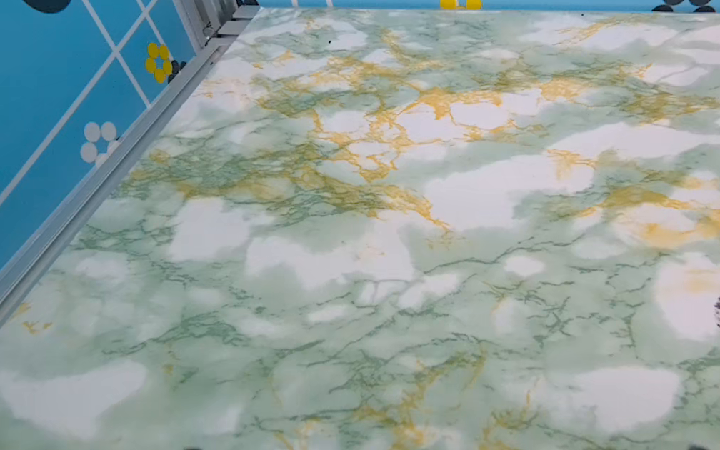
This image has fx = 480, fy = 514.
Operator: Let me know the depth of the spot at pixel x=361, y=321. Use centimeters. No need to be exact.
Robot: 22 cm
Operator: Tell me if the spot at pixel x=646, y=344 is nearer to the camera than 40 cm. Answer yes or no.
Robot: yes
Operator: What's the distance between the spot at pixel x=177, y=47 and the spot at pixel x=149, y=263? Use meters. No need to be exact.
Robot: 0.27 m
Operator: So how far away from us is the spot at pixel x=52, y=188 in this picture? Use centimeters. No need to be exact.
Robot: 37 cm
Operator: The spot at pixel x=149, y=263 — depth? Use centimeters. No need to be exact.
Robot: 27 cm
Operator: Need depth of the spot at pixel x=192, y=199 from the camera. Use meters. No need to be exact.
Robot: 0.30 m
